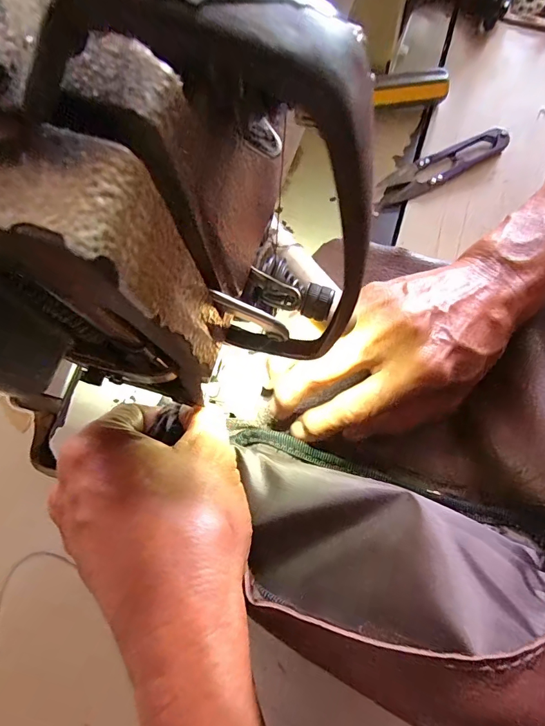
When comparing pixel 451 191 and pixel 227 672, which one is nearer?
pixel 227 672

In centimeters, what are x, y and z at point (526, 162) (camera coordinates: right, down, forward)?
(19.0, -14.9, 30.5)

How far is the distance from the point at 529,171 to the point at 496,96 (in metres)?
0.07

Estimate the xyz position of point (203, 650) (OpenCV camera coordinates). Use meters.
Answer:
(-0.020, 0.085, 0.120)

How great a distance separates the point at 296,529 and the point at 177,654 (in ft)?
0.23

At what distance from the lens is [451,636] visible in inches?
5.11

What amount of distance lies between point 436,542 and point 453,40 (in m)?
0.38

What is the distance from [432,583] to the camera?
0.15 metres

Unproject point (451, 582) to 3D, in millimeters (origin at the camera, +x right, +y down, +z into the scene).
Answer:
(65, 80, 145)

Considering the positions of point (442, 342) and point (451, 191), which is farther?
point (451, 191)

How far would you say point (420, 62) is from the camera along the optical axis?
1.108ft

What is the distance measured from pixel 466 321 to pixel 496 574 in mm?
120

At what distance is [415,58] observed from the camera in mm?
336

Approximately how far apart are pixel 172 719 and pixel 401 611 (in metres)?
0.08

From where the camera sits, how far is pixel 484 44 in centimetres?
33.1

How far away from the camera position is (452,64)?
33.3 centimetres

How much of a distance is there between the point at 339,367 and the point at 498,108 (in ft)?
0.88

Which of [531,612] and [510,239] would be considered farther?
[510,239]

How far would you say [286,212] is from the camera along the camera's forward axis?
0.30 m

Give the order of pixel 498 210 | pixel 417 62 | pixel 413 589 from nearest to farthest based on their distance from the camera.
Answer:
1. pixel 413 589
2. pixel 498 210
3. pixel 417 62

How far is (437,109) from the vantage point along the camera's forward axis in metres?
0.32

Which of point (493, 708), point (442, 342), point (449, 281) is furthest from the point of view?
point (449, 281)

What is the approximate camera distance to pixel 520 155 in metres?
0.31
